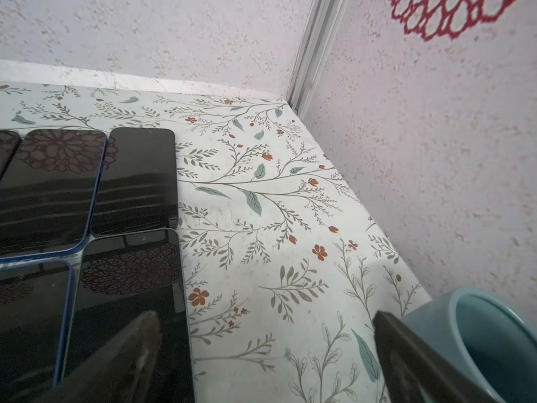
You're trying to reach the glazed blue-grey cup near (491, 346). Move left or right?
It's right for the glazed blue-grey cup near (491, 346).

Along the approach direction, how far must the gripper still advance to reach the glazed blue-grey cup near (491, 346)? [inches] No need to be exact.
About 2 inches, forward only.

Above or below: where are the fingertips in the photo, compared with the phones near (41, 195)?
In the photo, the fingertips are below the phones near (41, 195).

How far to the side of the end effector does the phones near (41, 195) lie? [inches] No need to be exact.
Roughly 8 inches to the left for the phones near (41, 195).

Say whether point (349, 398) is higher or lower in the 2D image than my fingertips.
In the 2D image, point (349, 398) appears lower than the fingertips.

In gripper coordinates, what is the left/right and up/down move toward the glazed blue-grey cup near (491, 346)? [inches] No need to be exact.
To line the gripper up with the glazed blue-grey cup near (491, 346) in its own frame, it should move 7 inches to the right and 3 inches down.

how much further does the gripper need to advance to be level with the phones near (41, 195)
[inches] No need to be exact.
About 5 inches along the axis.

